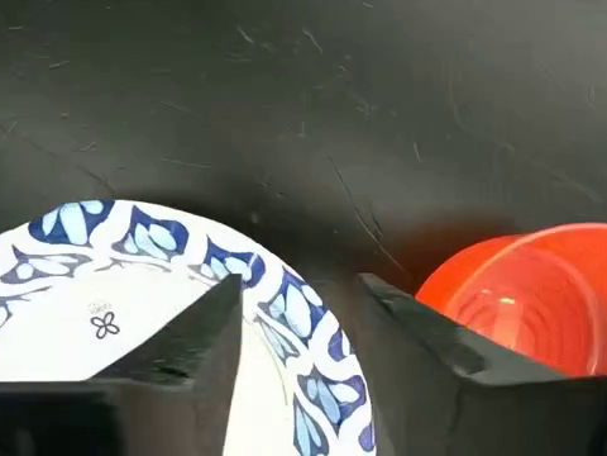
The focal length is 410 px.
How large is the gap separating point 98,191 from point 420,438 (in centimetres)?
16.8

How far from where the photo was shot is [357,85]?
0.187 m

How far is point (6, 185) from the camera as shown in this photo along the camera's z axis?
0.179 meters

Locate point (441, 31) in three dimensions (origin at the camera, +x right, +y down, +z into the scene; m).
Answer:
(0.061, -0.088, 0.187)

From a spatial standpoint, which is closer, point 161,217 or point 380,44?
point 161,217

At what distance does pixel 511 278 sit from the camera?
19.6cm

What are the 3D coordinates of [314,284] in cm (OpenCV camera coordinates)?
(0.5, 2.7, 19.5)

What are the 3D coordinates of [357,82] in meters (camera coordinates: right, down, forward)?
(0.024, -0.065, 0.187)

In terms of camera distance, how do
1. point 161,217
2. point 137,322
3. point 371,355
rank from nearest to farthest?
point 371,355 < point 161,217 < point 137,322

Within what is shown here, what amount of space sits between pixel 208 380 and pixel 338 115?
150 mm

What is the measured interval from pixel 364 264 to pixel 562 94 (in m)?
0.118

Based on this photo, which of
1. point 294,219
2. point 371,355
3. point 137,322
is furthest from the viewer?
point 294,219

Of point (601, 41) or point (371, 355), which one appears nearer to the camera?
point (371, 355)

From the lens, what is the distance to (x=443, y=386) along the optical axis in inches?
2.64

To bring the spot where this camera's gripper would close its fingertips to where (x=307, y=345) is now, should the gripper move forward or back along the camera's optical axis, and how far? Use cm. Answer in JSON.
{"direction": "forward", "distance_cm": 4.2}

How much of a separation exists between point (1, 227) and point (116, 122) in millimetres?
75

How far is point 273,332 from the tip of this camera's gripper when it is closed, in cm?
5.2

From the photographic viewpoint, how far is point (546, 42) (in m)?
0.191

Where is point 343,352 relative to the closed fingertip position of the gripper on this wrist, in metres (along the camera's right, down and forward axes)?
(0.013, 0.028, 0.045)

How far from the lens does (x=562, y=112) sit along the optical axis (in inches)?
7.68

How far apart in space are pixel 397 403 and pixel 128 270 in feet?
0.390

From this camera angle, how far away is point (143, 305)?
0.167 meters

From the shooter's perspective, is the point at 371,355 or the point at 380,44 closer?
the point at 371,355

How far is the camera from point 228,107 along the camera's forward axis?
0.601 ft

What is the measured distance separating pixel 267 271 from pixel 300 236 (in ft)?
0.174

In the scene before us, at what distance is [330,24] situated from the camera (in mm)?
183

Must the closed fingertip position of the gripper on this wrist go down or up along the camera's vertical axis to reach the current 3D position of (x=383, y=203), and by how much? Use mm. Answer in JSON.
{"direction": "up", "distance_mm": 30}
